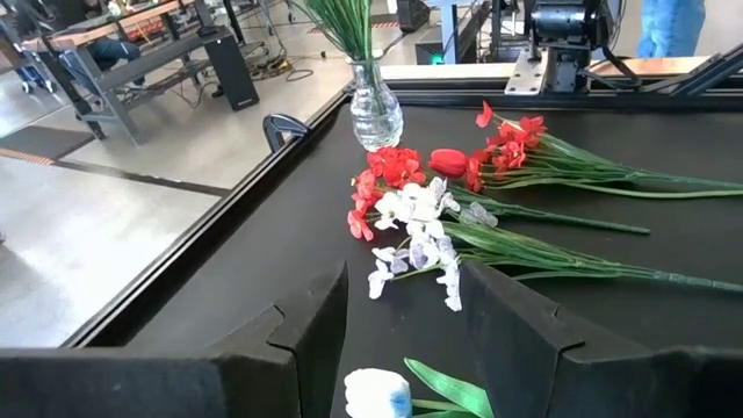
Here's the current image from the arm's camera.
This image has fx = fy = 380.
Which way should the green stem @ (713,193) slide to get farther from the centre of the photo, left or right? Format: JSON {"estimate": "right"}
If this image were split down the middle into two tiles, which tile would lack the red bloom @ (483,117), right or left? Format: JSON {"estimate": "left"}
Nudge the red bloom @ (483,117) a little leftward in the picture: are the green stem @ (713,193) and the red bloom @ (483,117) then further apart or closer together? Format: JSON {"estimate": "further apart"}
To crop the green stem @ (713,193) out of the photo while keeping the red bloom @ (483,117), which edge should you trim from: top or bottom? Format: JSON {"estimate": "bottom"}
